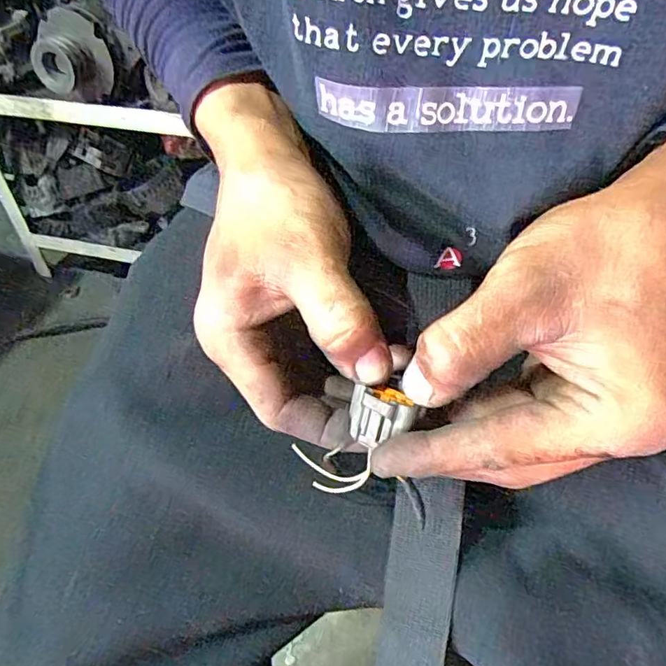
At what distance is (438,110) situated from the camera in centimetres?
21.3

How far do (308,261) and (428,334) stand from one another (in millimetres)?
52

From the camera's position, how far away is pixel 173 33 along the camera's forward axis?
28.7 cm

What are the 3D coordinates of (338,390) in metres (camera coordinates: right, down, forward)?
(0.002, 0.028, 0.265)

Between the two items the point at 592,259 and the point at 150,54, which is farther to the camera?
the point at 150,54

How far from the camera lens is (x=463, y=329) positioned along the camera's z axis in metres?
0.181

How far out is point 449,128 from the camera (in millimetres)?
218

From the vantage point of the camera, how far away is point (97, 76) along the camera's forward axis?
0.920m

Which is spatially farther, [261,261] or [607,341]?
[261,261]

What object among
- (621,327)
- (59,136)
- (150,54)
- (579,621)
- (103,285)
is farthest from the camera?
(103,285)

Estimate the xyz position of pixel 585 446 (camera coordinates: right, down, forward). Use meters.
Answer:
(0.083, 0.037, 0.178)

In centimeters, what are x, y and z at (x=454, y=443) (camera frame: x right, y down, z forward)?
(4.4, 4.0, 19.4)

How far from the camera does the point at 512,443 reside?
0.185 m

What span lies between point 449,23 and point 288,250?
4.05 inches

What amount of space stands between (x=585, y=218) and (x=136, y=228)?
1.156 m

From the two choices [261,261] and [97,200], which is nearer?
[261,261]

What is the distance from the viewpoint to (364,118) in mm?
212

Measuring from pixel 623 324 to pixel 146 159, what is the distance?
1123 mm

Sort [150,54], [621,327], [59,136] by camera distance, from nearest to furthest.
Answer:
[621,327]
[150,54]
[59,136]

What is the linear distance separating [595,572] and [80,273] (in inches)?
53.14

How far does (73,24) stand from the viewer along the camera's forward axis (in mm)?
890

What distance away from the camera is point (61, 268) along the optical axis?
1325 mm

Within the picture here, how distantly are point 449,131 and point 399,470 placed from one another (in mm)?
137
